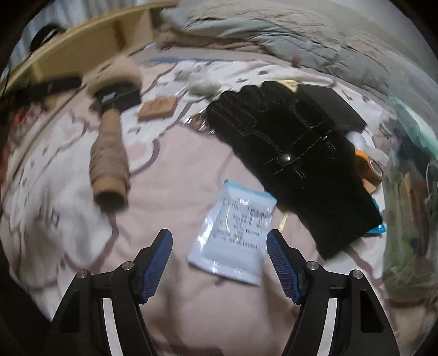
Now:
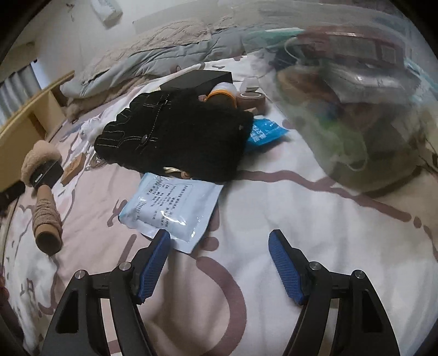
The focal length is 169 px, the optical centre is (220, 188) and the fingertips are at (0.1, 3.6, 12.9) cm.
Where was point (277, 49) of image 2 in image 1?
[418, 155]
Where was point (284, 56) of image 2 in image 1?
[420, 168]
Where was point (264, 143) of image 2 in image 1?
[371, 232]
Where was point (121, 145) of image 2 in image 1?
[248, 135]
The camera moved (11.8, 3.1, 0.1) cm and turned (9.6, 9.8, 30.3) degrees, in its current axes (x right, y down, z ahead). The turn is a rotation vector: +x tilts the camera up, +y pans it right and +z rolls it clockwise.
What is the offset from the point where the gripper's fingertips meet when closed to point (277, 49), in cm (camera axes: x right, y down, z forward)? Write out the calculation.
In image 1: (418, 155)
Lens distortion: too large to triangulate
Depth: about 14.7 cm
Right of the camera: about 7.0 cm
Down from the camera: about -17.1 cm
From the fingertips = (right, down, depth) - fingertips = (7.0, -17.1, 14.7) - (0.1, 3.6, 12.9) = (6.9, -20.7, 1.8) cm
Is that point where the fingertips would close? no
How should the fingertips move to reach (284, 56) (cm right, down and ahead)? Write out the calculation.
In image 1: (420, 168)
Lens distortion: too large to triangulate
Depth: about 13.9 cm
Right of the camera: about 7.2 cm
Down from the camera: about -15.0 cm
From the fingertips = (right, down, depth) - fingertips = (7.2, -15.0, 13.9) - (0.1, 3.6, 12.9) = (7.1, -18.6, 1.0) cm
Is that point where the fingertips would close? no
